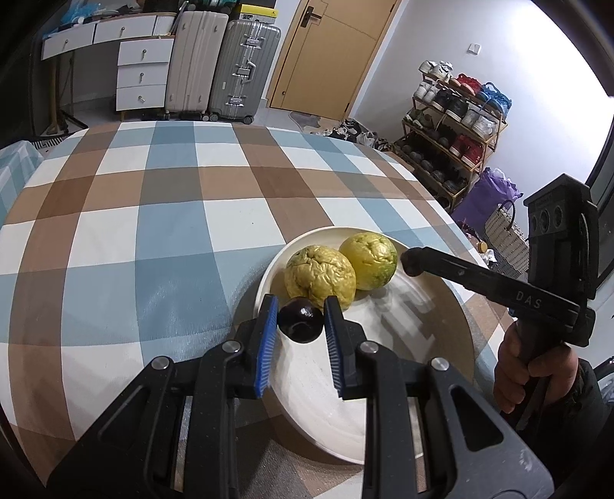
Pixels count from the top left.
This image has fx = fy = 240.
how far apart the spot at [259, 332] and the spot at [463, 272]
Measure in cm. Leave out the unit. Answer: 15.2
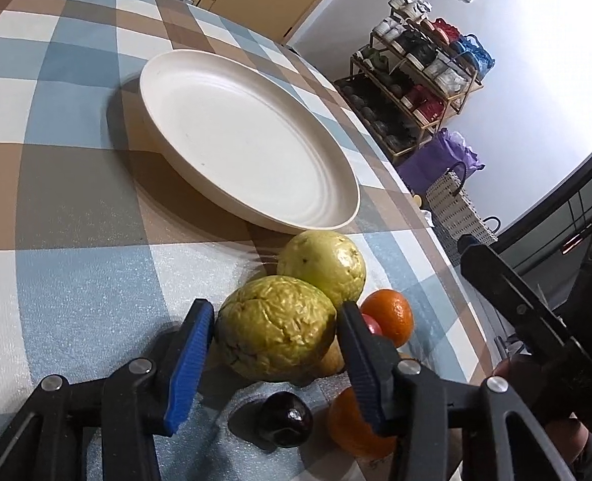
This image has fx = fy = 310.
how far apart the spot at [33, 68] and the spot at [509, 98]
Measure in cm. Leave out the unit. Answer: 198.1
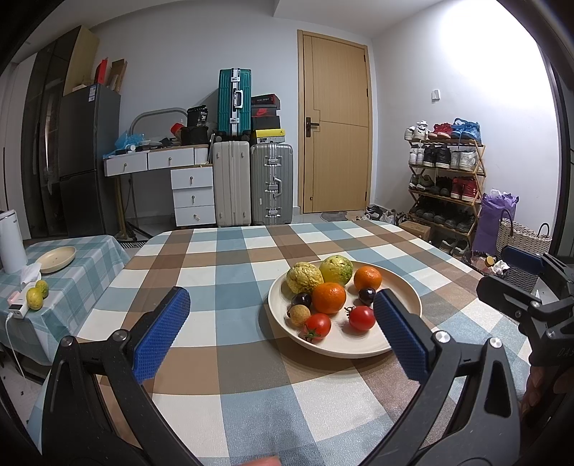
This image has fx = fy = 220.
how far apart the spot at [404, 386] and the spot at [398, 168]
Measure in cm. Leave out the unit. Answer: 247.5
